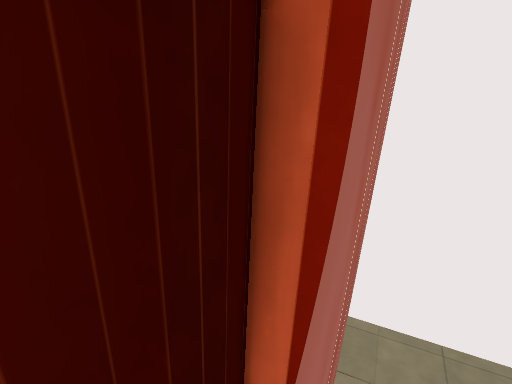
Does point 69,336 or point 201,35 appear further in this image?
point 201,35

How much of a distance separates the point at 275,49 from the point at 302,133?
0.131m

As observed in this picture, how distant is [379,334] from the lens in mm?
1855

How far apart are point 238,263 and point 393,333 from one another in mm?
1701

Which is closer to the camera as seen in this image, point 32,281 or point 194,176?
point 32,281

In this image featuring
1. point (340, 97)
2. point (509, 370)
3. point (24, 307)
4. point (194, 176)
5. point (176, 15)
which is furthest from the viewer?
point (509, 370)

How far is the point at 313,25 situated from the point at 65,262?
414 millimetres

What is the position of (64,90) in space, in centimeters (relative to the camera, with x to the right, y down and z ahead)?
(-12.7, -6.7, 21.0)

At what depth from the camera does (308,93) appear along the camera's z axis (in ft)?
1.552

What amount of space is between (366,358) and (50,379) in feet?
5.914

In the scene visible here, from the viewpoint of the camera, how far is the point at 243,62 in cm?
44.0

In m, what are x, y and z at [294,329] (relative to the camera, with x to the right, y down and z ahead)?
(0.078, 0.278, 0.639)

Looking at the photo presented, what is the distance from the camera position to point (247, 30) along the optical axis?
433mm

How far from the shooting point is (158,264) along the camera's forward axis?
345mm

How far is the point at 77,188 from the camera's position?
23.3 cm

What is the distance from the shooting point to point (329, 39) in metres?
0.437

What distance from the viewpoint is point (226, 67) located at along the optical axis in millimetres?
400

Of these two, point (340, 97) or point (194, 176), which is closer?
point (194, 176)

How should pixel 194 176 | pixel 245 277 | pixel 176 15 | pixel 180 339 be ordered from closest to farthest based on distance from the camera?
pixel 176 15 < pixel 194 176 < pixel 180 339 < pixel 245 277

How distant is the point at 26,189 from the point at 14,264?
4.9cm

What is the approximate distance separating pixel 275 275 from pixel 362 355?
1427 mm

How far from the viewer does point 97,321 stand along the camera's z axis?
0.908ft

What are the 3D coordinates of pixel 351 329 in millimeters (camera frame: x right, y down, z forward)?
(569, 819, 1881)
